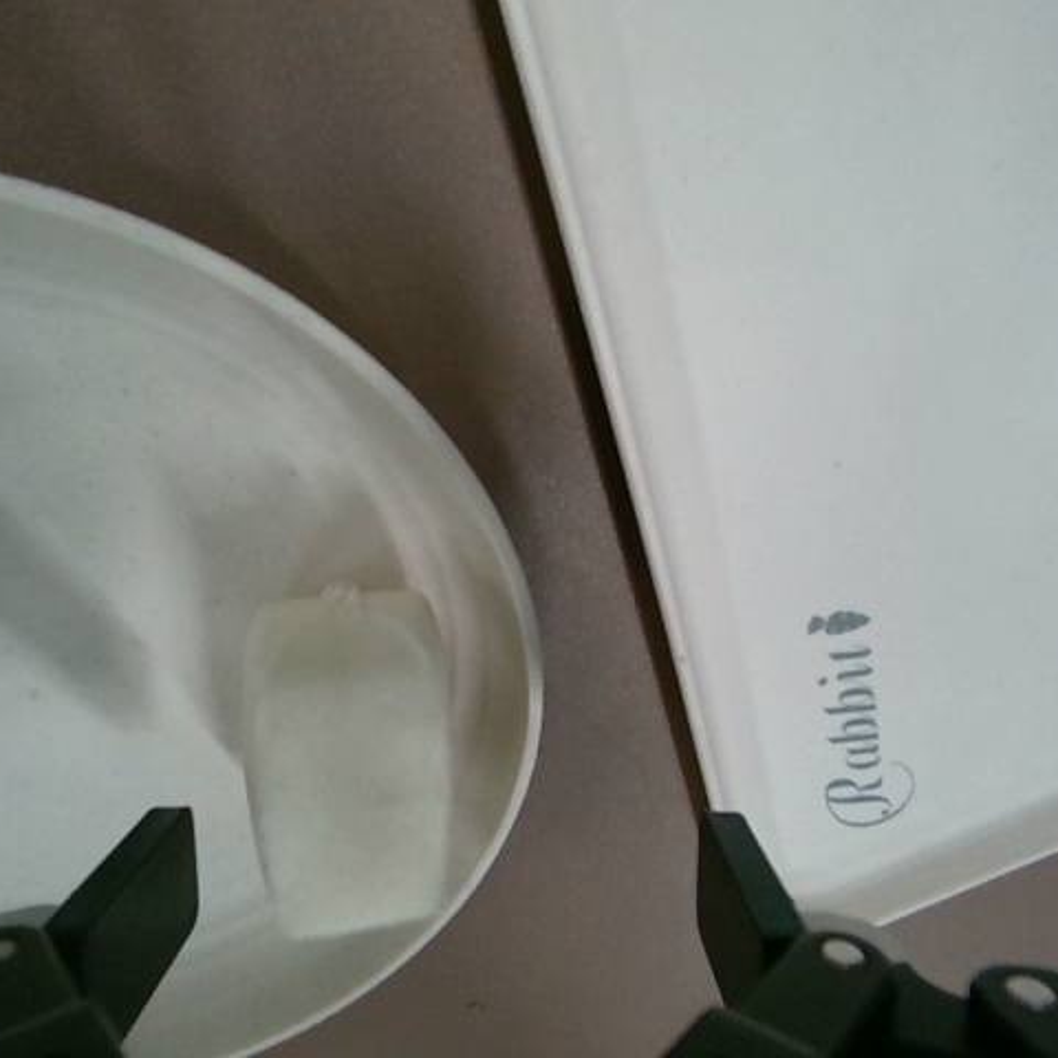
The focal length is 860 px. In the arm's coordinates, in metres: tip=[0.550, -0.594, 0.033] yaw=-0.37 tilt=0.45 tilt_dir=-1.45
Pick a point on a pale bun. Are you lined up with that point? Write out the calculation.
Pale bun: pixel (351, 761)
Where the gripper would land: (445, 855)
Offset right in the picture ~ -0.015 m
Offset up in the picture ~ 0.023 m
Picture right, in the arm's axes = (cos(yaw), sin(yaw)) = (cos(-0.37), sin(-0.37)) = (0.932, -0.362)
Picture up, in the arm's axes = (-sin(yaw), cos(yaw)) = (0.362, 0.932)
Move = offset right * picture right + offset up * picture up = -0.015 * (0.932, -0.362) + 0.023 * (0.362, 0.932) = (-0.006, 0.027) m
Goal = tip + move = (0.550, -0.594) + (-0.006, 0.027) = (0.544, -0.567) m
Distance to move = sqrt((-0.006)**2 + 0.027**2) = 0.028 m
Lined up (within 0.02 m)? 0.028 >= 0.02, so no
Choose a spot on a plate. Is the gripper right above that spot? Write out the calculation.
Plate: pixel (51, 486)
Where the gripper would land: (445, 855)
Offset right in the picture ~ -0.062 m
Offset up in the picture ~ 0.069 m
Picture right, in the arm's axes = (cos(yaw), sin(yaw)) = (cos(-0.37), sin(-0.37)) = (0.932, -0.362)
Picture up, in the arm's axes = (-sin(yaw), cos(yaw)) = (0.362, 0.932)
Move = offset right * picture right + offset up * picture up = -0.062 * (0.932, -0.362) + 0.069 * (0.362, 0.932) = (-0.033, 0.087) m
Goal = tip + move = (0.550, -0.594) + (-0.033, 0.087) = (0.517, -0.507) m
Distance to move = sqrt((-0.033)**2 + 0.087**2) = 0.093 m
Lined up (within 0.02 m)? 0.093 >= 0.02, so no
